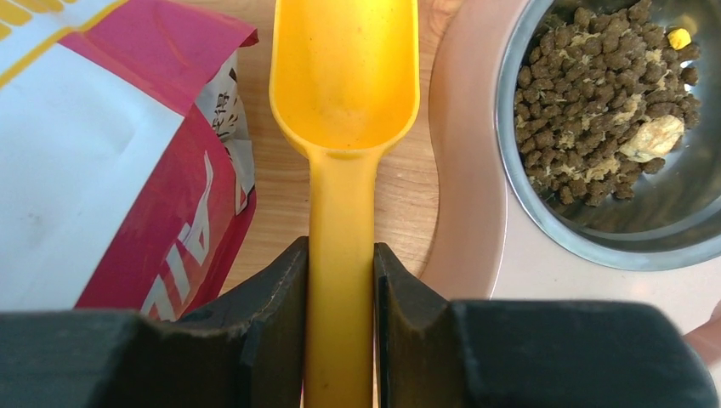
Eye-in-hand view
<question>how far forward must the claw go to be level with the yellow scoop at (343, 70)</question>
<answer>About 60 millimetres.</answer>
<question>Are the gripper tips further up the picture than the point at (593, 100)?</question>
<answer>No.</answer>
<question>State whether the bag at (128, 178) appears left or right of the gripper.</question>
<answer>Left.</answer>
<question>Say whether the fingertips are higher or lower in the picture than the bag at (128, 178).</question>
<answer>Lower.</answer>
